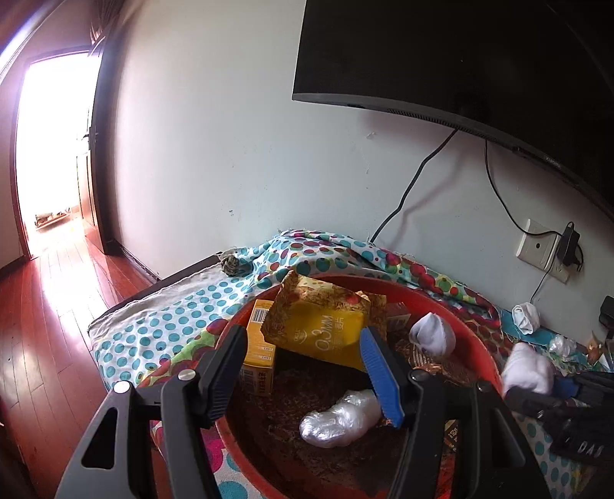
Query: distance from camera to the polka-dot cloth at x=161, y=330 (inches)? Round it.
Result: 16 in or so.
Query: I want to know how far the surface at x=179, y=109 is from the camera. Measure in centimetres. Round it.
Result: 64 cm, roughly.
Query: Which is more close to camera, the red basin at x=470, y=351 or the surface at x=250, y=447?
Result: Looks like the surface at x=250, y=447.
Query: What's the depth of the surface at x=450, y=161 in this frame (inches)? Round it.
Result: Depth: 14 in.
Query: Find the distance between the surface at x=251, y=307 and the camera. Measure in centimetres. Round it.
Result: It's 25 cm away.
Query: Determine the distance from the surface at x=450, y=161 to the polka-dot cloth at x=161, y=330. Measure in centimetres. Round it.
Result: I'd say 67 cm.
